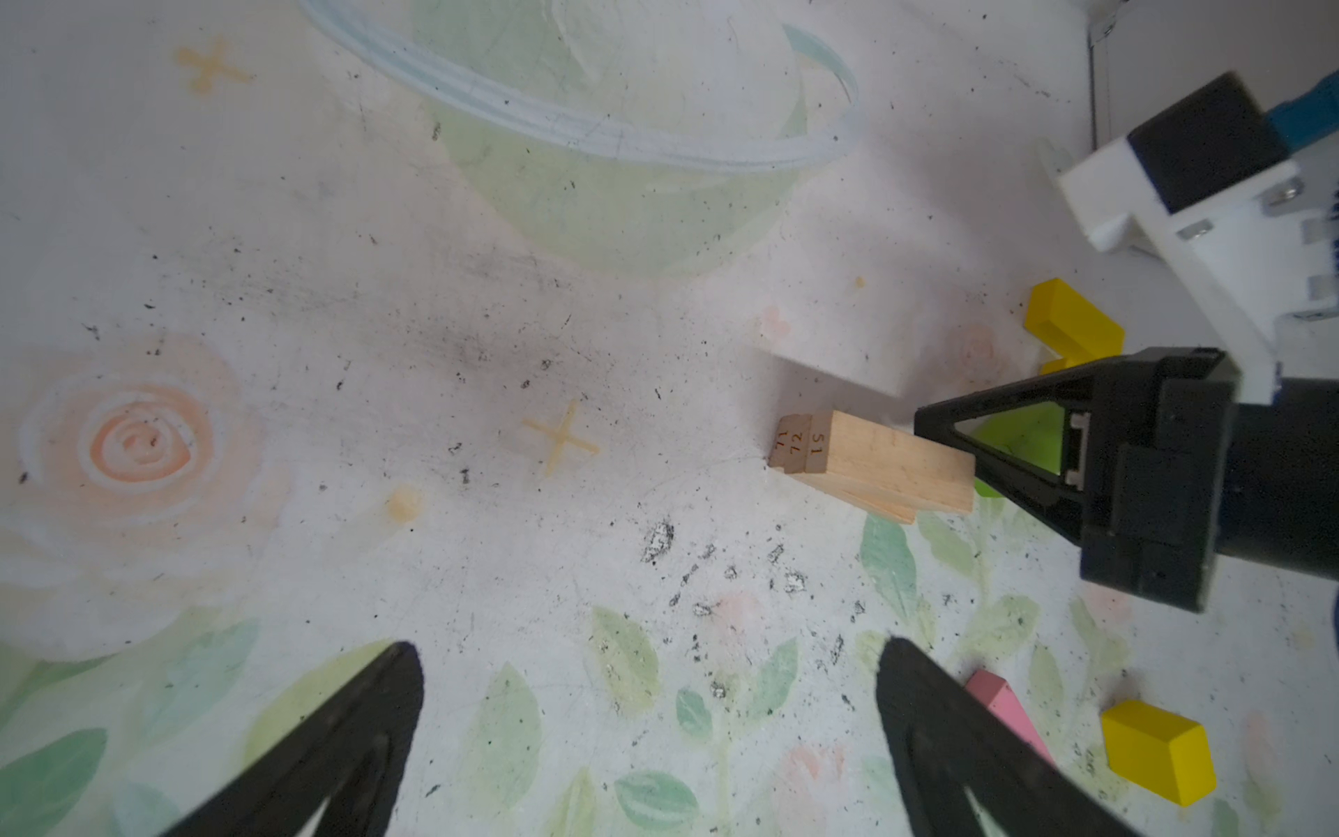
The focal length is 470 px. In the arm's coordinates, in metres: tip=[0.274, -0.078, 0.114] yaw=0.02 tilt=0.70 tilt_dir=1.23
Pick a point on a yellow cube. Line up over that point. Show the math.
Yellow cube: at (1160, 757)
Spot straight below the gripper: (574, 584)
Offset right in the picture ≈ 0.298 m
Offset up in the picture ≈ -0.091 m
Picture right, in the arm's axes = (cos(yaw), sin(yaw)) = (cos(0.02), sin(0.02)) = (1.000, 0.020)
Picture up, in the arm's axes = (-sin(yaw), cos(yaw)) = (-0.020, 1.000)
Move = offset right · picture right + offset up · picture up = 0.298 · (1.000, 0.020) + (-0.091) · (-0.020, 1.000) = (0.300, -0.085) m
New position = tip + move = (0.274, -0.078) + (0.300, -0.085) = (0.574, -0.163) m
Distance to move = √(0.300² + (-0.085)²) = 0.312 m
Lined up before moving (within 0.02 m)? 0.312 ≥ 0.02, so no
